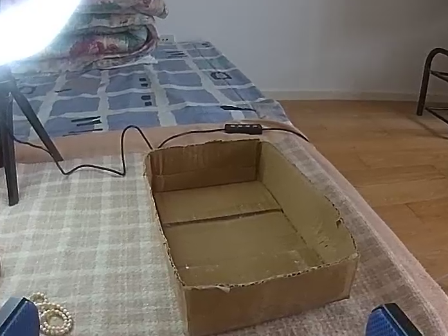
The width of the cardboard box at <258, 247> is 0.19 metres.
